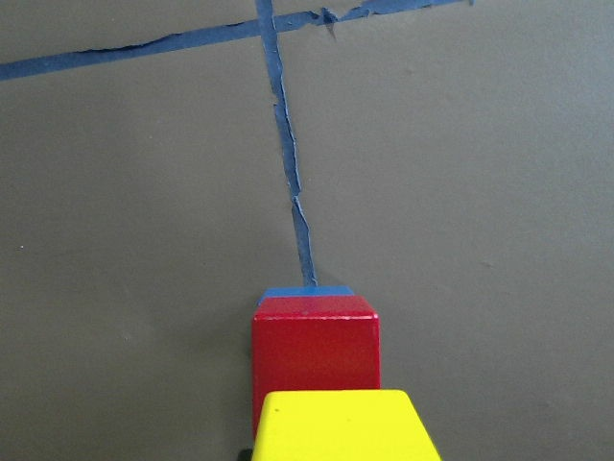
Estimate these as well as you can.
1. Find the distance between the yellow block at (x=340, y=428) and the camera. A rough figure will do.
13 cm
2. Find the distance between point (x=16, y=329) and the camera. A rough figure will do.
27 cm
3. Find the distance between the red block at (x=315, y=345) and the camera. A rough figure will do.
17 cm
